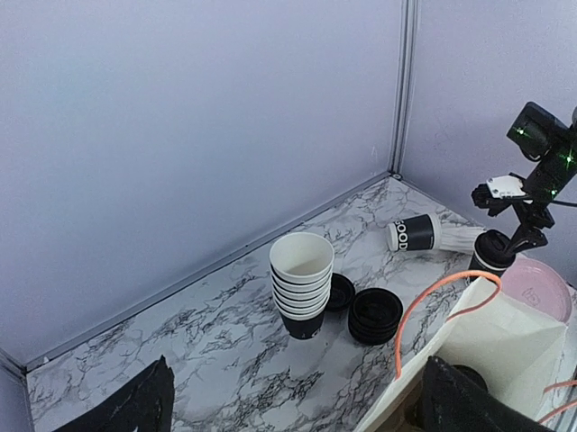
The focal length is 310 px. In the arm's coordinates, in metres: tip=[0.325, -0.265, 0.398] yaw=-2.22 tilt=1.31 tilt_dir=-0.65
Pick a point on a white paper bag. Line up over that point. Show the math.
White paper bag: pixel (511, 342)
Spot straight below the gripper: below the picture
Error right in the picture ≈ 0.245 m
Error up in the picture ≈ 0.081 m
Picture right, in the arm's axes = (cos(yaw), sin(yaw)) = (cos(-2.22), sin(-2.22)) = (-0.605, -0.797)
Picture up, in the arm's axes = (-sin(yaw), cos(yaw)) = (0.797, -0.605)
Move = error right × picture right + error up × picture up = 0.245 × (-0.605, -0.797) + 0.081 × (0.797, -0.605) = (-0.084, -0.244) m
Target = tip + move = (0.325, -0.265) + (-0.084, -0.244) = (0.241, -0.509) m
Distance to move = √((-0.084)² + (-0.244)²) = 0.258 m
Lined up to begin with (within 0.02 m)? 0.258 ≥ 0.02, so no
